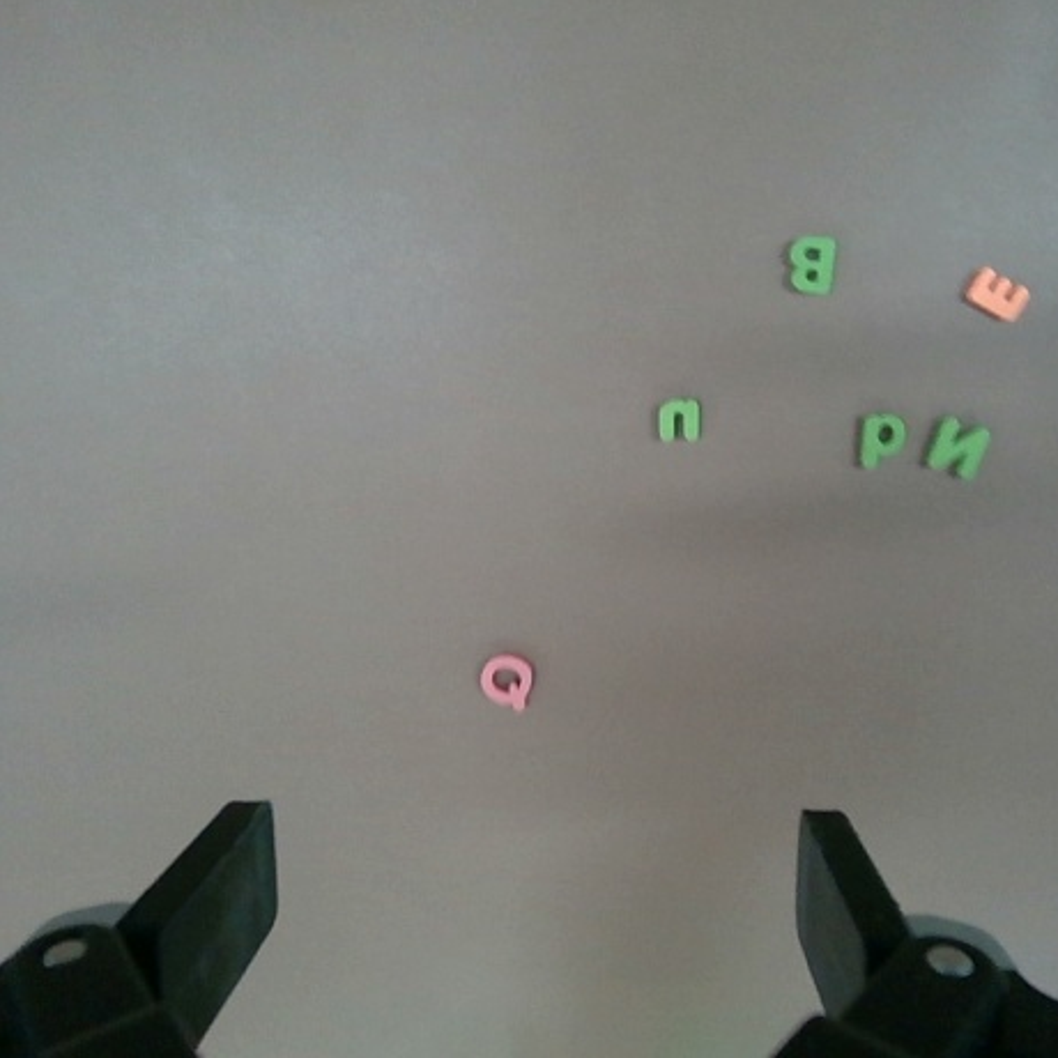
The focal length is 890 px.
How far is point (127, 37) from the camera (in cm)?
48.4
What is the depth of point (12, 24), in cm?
48.1
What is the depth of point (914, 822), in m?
0.61
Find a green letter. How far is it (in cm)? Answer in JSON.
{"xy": [957, 449], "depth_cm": 54.2}
